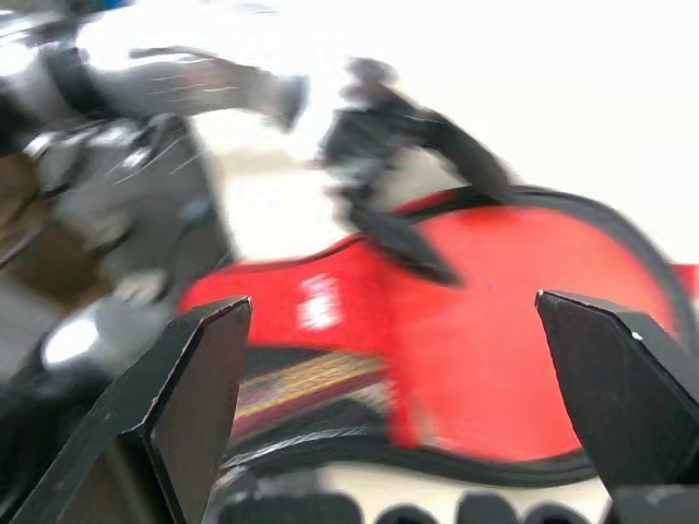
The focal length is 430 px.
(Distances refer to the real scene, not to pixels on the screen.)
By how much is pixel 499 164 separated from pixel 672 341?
0.203m

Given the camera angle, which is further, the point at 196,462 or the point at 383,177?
the point at 383,177

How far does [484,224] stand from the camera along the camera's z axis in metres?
0.261

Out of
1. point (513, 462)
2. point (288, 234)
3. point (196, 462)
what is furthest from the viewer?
point (288, 234)

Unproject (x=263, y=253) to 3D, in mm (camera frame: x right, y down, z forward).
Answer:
(-51, -5, 277)

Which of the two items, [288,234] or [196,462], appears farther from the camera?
[288,234]

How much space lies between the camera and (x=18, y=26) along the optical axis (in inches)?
9.58

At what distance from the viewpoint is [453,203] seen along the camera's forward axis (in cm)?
27.1

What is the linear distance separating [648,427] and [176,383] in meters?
0.073

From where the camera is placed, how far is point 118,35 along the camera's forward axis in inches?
9.36

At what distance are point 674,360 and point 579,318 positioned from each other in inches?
0.85

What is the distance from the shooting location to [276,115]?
9.75 inches

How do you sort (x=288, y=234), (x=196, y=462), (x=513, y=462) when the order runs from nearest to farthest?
(x=196, y=462) < (x=513, y=462) < (x=288, y=234)

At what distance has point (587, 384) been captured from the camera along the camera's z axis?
0.275 feet

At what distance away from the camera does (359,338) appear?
236mm

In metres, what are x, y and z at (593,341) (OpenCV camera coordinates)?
(0.048, 0.015, 0.082)

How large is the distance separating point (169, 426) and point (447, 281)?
0.187m

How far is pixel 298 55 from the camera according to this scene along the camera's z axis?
232mm

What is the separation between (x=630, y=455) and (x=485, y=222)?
20.3cm

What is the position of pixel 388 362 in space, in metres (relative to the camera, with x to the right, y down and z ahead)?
(0.023, 0.053, 0.229)

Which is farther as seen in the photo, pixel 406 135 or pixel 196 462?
pixel 406 135

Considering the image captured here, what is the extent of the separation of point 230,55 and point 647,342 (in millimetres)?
235

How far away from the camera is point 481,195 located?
0.268 metres
